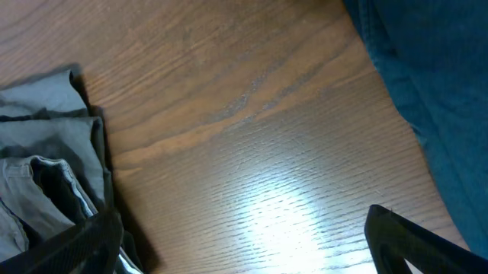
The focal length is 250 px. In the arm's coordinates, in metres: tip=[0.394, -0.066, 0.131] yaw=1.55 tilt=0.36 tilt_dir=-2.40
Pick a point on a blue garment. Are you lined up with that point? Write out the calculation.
Blue garment: pixel (424, 35)
Where the gripper would land: (280, 149)
Error right in the image ≈ 0.098 m
Error up in the image ≈ 0.091 m
Image right, in the arm's axes = (cos(yaw), sin(yaw)) = (cos(1.55), sin(1.55)) = (0.021, 1.000)
Image up, in the arm's axes = (-sin(yaw), cos(yaw)) = (-1.000, 0.021)
Move = error right × image right + error up × image up = 0.098 × (0.021, 1.000) + 0.091 × (-1.000, 0.021) = (-0.089, 0.100) m
Target = tip + move = (0.394, -0.066) + (-0.089, 0.100) = (0.305, 0.034) m
Distance to move = √((-0.089)² + 0.100²) = 0.134 m
Lined up (within 0.02 m)? 0.134 ≥ 0.02, so no
